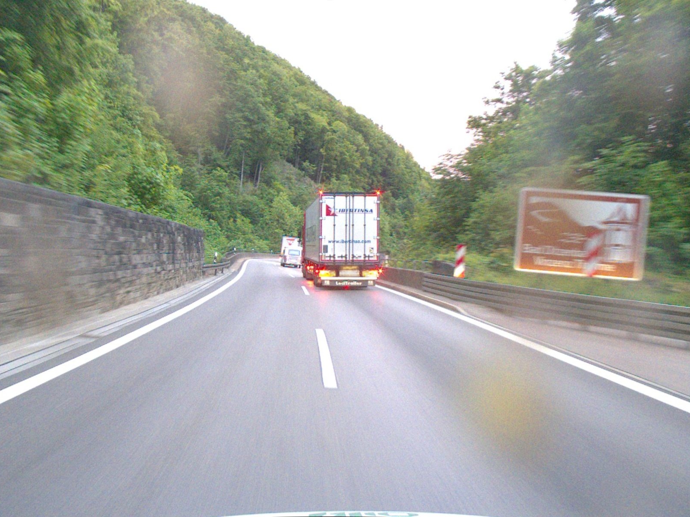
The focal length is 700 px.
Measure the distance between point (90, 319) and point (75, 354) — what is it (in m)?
4.75

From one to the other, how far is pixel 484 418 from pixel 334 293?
20760 millimetres

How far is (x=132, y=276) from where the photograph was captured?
1942 centimetres

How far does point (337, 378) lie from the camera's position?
8853 millimetres

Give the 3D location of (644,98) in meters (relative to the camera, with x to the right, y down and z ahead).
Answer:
(16.00, -8.12, 37.56)

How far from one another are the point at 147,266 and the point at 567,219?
42.2 ft

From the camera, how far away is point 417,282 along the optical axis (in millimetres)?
29176

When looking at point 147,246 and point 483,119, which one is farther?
point 483,119

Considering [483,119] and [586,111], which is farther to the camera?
[483,119]

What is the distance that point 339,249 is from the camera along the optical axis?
2830 centimetres

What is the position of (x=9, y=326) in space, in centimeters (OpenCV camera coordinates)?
(-535, 104, 1097)

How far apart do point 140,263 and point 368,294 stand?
920 centimetres

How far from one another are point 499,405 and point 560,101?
3857cm

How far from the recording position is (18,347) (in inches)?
432

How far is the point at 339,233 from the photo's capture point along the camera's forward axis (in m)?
28.3

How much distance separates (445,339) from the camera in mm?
13043

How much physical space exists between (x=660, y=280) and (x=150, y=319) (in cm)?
1706

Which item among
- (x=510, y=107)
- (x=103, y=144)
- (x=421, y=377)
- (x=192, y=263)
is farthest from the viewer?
(x=510, y=107)

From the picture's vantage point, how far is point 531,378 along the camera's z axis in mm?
8963

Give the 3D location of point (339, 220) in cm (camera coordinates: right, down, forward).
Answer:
(-21, -148, 2827)

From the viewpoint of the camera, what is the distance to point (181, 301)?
22357 millimetres

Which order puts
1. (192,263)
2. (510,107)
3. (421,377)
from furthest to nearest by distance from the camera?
(510,107), (192,263), (421,377)

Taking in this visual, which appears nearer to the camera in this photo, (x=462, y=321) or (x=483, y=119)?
(x=462, y=321)
